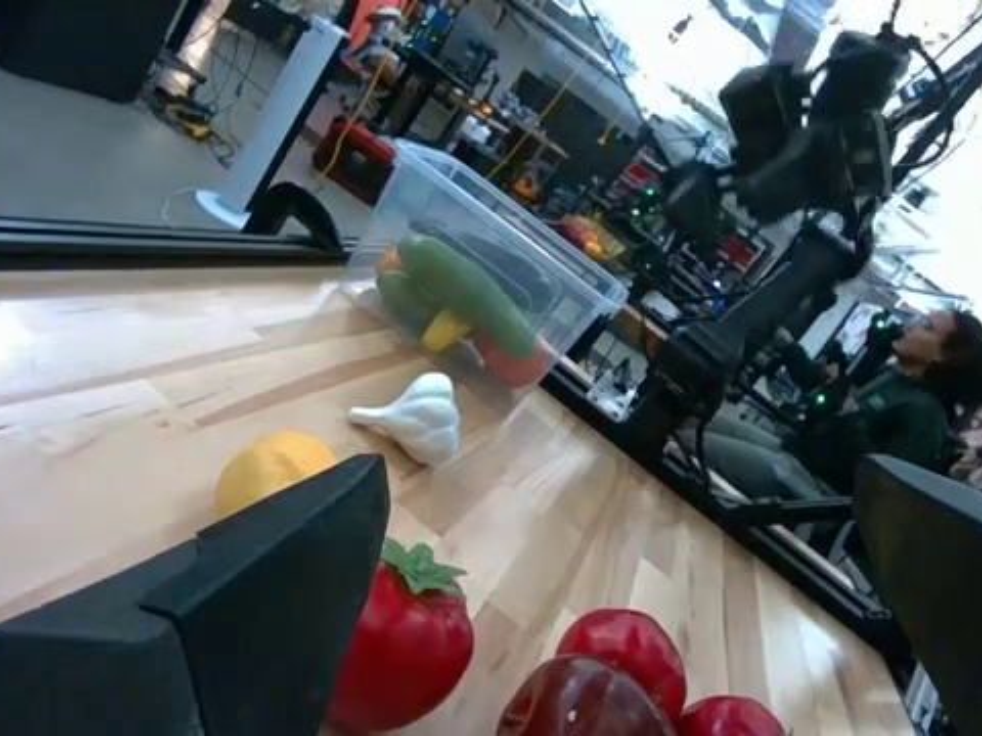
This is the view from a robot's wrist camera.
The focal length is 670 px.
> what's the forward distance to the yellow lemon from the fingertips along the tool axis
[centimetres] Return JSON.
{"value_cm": 18}
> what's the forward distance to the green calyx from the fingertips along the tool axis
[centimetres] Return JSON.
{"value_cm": 13}
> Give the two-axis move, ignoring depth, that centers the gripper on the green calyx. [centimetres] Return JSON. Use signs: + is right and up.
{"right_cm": -7, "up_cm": -11}
